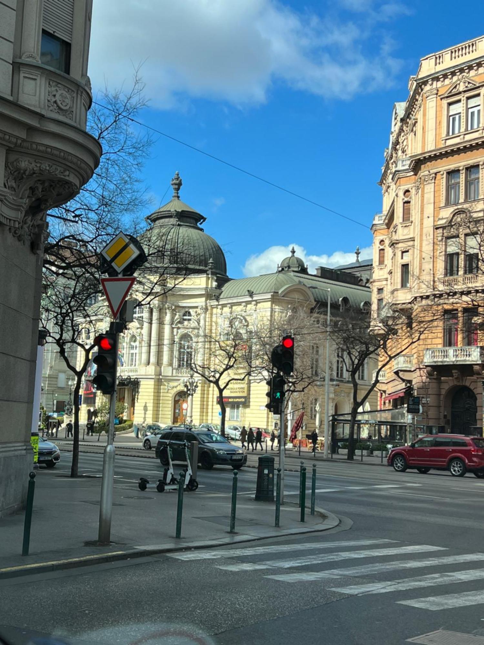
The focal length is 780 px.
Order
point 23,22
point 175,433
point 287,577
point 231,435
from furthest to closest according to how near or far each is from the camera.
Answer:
point 231,435
point 175,433
point 23,22
point 287,577

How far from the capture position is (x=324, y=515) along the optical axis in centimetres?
1553

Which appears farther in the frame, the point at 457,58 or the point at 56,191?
the point at 457,58

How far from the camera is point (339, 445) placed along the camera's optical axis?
51.8 metres

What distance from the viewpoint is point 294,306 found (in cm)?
6506

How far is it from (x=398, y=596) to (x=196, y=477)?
17.5 metres

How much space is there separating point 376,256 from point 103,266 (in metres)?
52.1

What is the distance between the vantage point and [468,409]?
4456 cm

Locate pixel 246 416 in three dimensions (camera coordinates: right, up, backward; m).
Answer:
(0.42, -8.95, -74.25)

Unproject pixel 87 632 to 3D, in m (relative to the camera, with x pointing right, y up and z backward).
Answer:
(-1.24, -2.49, -6.24)

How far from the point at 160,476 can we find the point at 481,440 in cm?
1367

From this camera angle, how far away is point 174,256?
2159 centimetres

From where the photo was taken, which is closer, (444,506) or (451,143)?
(444,506)

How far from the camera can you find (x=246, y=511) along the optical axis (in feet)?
50.9

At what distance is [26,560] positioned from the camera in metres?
9.08

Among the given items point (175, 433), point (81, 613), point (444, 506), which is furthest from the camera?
point (175, 433)

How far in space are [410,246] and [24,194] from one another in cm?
3922

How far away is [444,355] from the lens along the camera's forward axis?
43.5 m

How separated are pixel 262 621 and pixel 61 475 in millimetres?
17651

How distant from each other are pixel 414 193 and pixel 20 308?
38.8 metres

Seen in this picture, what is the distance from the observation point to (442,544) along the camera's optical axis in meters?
12.3

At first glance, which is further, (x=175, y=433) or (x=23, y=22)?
(x=175, y=433)

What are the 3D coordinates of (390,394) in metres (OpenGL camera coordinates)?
(10.78, -5.25, -56.56)
